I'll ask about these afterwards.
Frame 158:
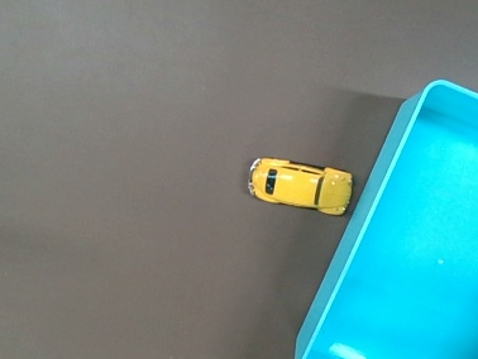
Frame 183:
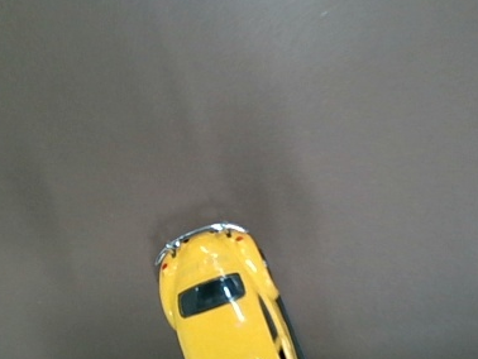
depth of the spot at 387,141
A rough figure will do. 21 cm
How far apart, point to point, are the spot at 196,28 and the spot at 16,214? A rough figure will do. 11 cm
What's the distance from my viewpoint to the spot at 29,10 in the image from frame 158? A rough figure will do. 54 cm
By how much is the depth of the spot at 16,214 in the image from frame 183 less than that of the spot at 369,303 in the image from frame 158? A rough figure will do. 33 cm
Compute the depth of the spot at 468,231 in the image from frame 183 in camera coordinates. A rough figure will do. 21 cm
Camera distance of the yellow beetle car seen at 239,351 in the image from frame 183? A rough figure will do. 19 cm
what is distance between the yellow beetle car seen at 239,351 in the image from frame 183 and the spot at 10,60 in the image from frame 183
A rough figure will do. 16 cm
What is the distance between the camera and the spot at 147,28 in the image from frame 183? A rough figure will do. 21 cm
